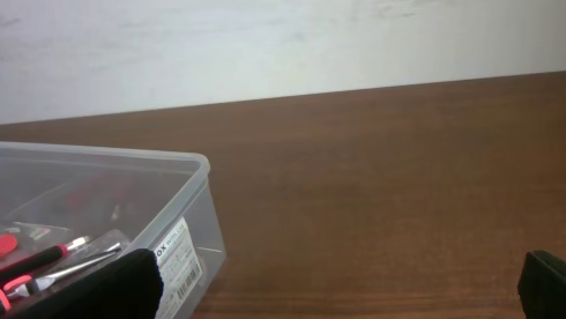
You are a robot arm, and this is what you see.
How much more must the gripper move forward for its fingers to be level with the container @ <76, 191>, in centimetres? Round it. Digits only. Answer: 22
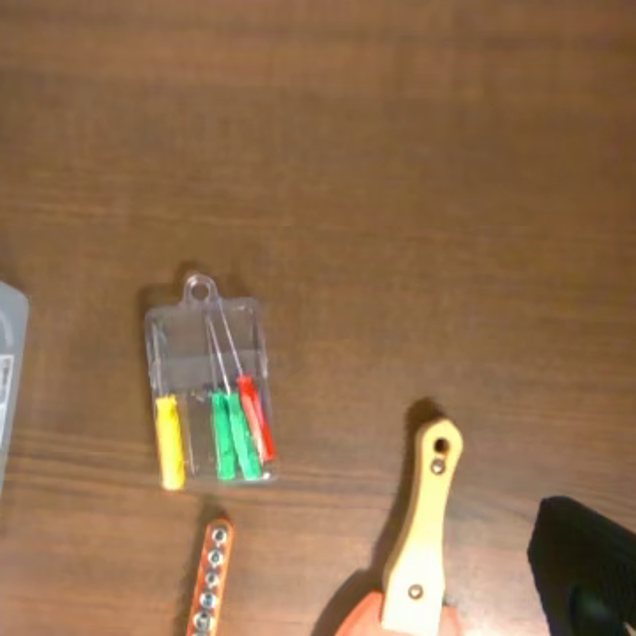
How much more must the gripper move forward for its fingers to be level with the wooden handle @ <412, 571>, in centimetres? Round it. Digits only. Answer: 18
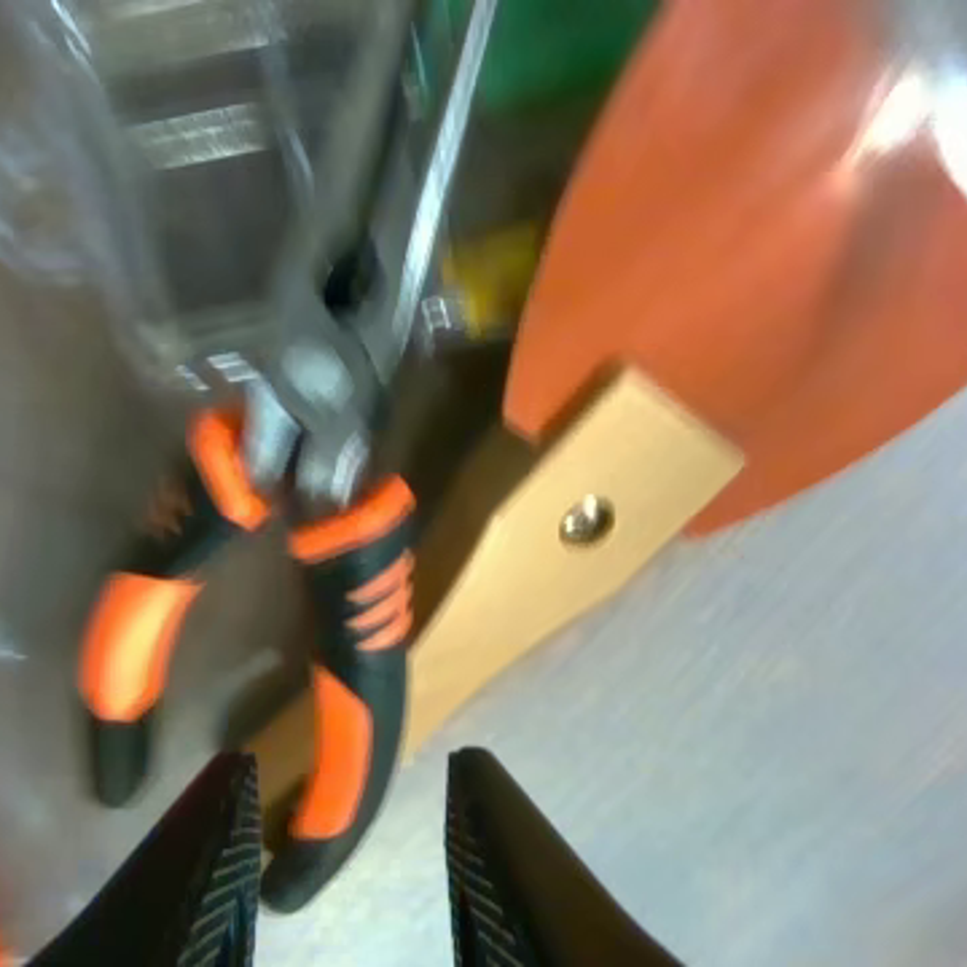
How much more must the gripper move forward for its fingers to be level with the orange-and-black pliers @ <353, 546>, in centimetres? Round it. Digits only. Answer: 5
